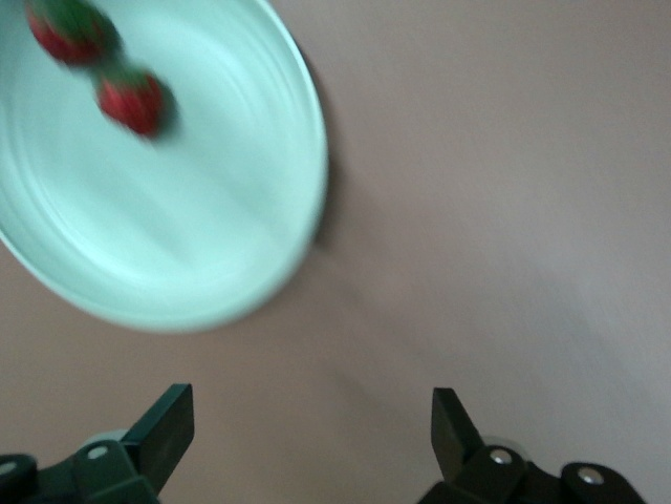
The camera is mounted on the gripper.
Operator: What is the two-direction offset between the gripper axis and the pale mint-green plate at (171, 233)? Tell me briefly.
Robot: 3.5 in to the left and 2.7 in up, roughly.
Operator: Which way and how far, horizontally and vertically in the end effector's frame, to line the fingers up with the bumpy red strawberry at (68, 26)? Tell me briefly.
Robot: Move 4.9 in to the left and 6.8 in up.
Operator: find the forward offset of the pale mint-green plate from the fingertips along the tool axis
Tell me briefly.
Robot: 3.3 in along the approach axis.
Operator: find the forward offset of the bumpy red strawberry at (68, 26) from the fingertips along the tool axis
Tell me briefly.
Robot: Close to 2.1 in.
